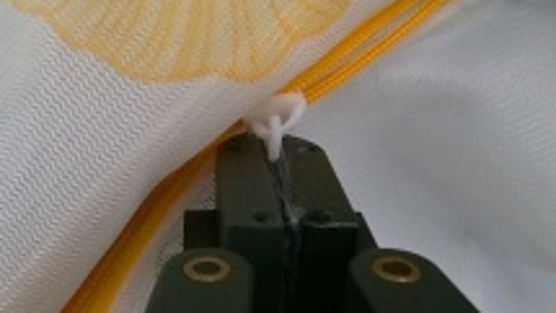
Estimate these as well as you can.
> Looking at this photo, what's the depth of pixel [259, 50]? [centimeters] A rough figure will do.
12 cm
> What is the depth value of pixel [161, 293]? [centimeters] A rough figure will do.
7 cm
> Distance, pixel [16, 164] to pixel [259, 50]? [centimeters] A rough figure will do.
5 cm
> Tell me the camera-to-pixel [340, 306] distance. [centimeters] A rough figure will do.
8 cm
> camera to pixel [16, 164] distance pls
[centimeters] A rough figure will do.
9 cm
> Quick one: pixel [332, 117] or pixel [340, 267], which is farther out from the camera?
Pixel [332, 117]
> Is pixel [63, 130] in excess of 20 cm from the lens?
No
